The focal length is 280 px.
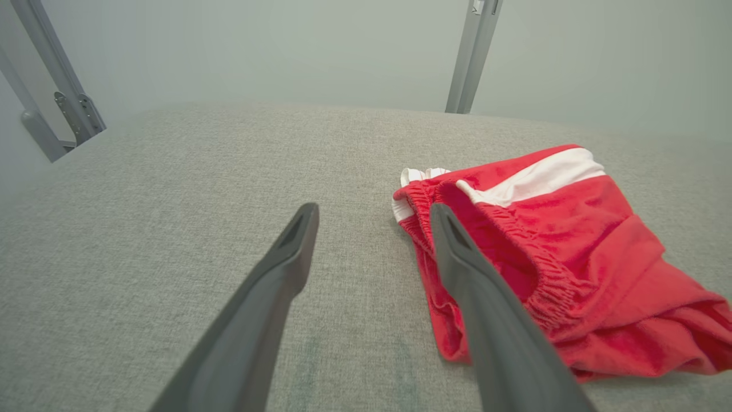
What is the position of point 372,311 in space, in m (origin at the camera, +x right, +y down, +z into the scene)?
(0.004, 0.063, 0.157)

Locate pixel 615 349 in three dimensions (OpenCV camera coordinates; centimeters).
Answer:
(12.3, 7.4, 13.2)

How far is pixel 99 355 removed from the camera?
13.2 centimetres

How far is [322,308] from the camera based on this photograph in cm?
15.6

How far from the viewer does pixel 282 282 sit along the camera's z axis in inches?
3.01

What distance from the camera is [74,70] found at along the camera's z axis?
60.4cm

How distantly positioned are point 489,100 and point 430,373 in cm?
70.7

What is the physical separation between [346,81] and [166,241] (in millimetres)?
572

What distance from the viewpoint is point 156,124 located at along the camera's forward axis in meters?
0.30

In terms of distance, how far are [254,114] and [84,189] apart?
0.573 feet

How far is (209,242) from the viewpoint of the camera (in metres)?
0.18

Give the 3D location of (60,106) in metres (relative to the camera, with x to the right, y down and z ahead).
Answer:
(-0.694, -0.211, 0.600)

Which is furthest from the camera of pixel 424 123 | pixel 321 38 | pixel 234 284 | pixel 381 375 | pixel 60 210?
pixel 321 38

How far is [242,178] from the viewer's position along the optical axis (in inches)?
9.18

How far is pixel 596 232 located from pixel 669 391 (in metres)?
0.09

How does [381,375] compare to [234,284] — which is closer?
[381,375]

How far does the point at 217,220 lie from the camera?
198mm

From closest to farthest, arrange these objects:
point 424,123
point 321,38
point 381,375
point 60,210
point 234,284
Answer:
point 381,375, point 234,284, point 60,210, point 424,123, point 321,38

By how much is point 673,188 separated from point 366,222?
31.3 cm

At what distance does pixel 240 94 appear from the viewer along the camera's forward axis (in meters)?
0.66

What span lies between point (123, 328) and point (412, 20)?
65.9cm

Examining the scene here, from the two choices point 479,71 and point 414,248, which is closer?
point 414,248
